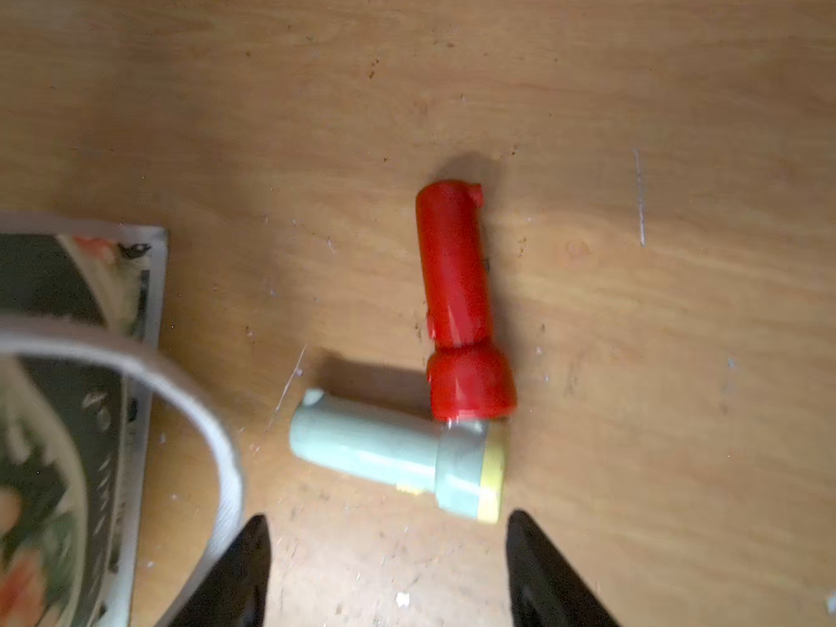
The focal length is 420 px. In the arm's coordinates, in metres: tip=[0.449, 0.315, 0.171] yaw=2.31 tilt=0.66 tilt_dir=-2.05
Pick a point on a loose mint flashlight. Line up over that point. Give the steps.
Loose mint flashlight: pixel (380, 452)
Spot straight below the gripper: (434, 444)
Error right in the picture ≈ -0.029 m
Error up in the picture ≈ -0.006 m
Picture right, in the arm's axes = (cos(yaw), sin(yaw)) = (cos(2.31), sin(2.31)) = (-0.674, 0.739)
Picture up, in the arm's axes = (-sin(yaw), cos(yaw)) = (-0.739, -0.674)
Move = error right × picture right + error up × picture up = -0.029 × (-0.674, 0.739) + (-0.006) × (-0.739, -0.674) = (0.024, -0.017) m
Goal = tip + move = (0.449, 0.315) + (0.024, -0.017) = (0.473, 0.298) m
Distance to move = √(0.024² + (-0.017)²) = 0.029 m
Already lined up (within 0.02 m)? 0.029 ≥ 0.02, so no
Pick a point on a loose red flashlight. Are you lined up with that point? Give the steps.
Loose red flashlight: pixel (458, 291)
Spot straight below the gripper: (434, 444)
Error right in the picture ≈ 0.013 m
Error up in the picture ≈ 0.074 m
Picture right, in the arm's axes = (cos(yaw), sin(yaw)) = (cos(2.31), sin(2.31)) = (-0.674, 0.739)
Picture up, in the arm's axes = (-sin(yaw), cos(yaw)) = (-0.739, -0.674)
Move = error right × picture right + error up × picture up = 0.013 × (-0.674, 0.739) + 0.074 × (-0.739, -0.674) = (-0.063, -0.040) m
Goal = tip + move = (0.449, 0.315) + (-0.063, -0.040) = (0.386, 0.275) m
Distance to move = √((-0.063)² + (-0.040)²) = 0.075 m
Lined up (within 0.02 m)? 0.075 ≥ 0.02, so no
